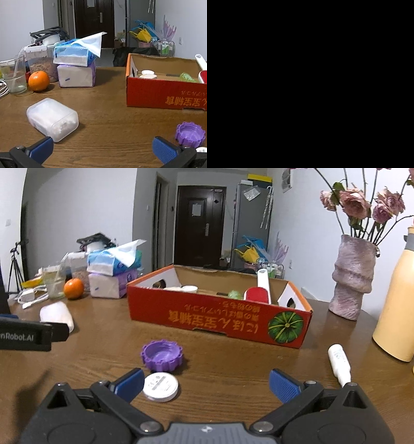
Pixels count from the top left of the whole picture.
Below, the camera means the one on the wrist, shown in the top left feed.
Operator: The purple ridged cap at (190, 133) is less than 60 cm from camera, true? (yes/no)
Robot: yes
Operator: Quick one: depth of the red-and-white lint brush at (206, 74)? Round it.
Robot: The depth is 38 cm.
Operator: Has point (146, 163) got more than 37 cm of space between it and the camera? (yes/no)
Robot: no
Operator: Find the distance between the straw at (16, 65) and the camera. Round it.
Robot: Its depth is about 40 cm.
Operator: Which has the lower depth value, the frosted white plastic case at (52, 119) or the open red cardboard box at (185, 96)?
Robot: The frosted white plastic case is closest.
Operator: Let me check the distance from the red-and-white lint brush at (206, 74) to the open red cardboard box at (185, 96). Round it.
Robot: 15 cm or so.
